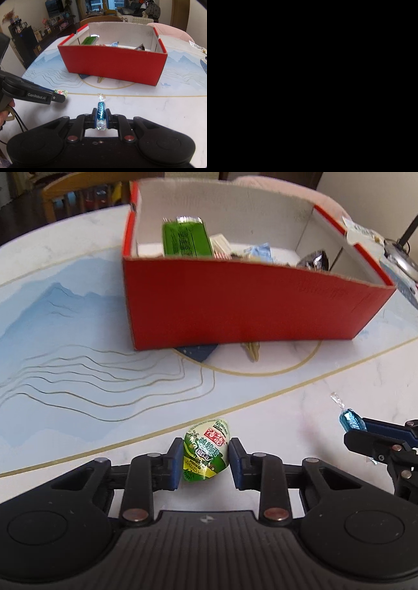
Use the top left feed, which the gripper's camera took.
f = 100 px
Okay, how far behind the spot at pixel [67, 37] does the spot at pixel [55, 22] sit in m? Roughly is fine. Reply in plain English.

The spot at pixel [55, 22] is 2.46 m farther back.

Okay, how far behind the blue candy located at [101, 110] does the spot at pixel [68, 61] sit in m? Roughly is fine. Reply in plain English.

The spot at pixel [68, 61] is 0.12 m farther back.

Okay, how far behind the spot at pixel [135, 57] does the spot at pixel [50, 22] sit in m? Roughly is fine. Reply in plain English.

The spot at pixel [50, 22] is 2.22 m farther back.

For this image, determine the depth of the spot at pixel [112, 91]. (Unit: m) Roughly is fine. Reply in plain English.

Somewhere near 0.25 m.

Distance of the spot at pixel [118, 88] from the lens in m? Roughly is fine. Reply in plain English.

The camera is 0.25 m from the spot at pixel [118, 88].

